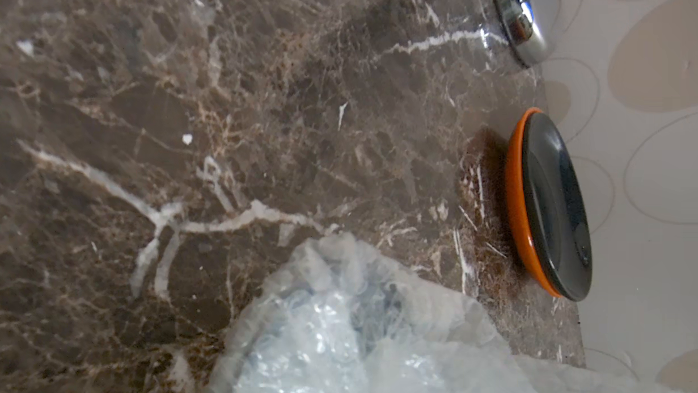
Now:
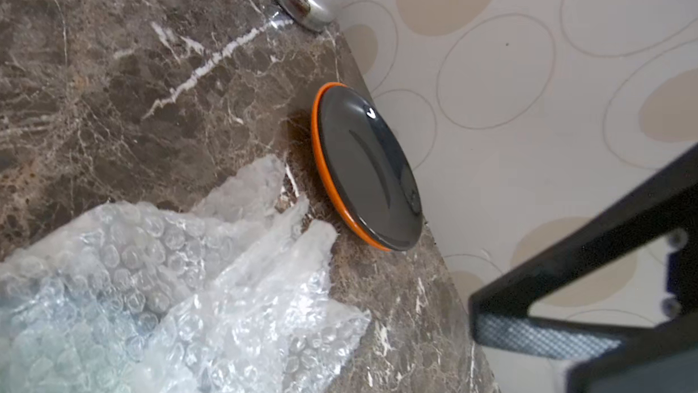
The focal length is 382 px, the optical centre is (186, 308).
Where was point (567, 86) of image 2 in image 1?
out of view
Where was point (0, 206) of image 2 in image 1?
[273, 55]
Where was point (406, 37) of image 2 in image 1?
[607, 105]
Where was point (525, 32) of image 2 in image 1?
out of view
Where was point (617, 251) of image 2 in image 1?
moved
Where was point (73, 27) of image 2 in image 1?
out of view
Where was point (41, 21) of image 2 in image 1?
out of view
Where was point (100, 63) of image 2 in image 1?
out of view
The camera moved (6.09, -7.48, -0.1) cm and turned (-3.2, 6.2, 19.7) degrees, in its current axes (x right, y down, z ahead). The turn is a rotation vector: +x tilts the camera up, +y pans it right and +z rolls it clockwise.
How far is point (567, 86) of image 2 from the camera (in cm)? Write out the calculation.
Match in image 1: out of view, so can't triangulate
Depth by eye ≈ 39.4 cm
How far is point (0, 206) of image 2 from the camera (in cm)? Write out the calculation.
Match in image 1: (273, 55)
Lens distortion: small, but non-square pixels can throw off triangulation
Depth by eye ≈ 16.1 cm
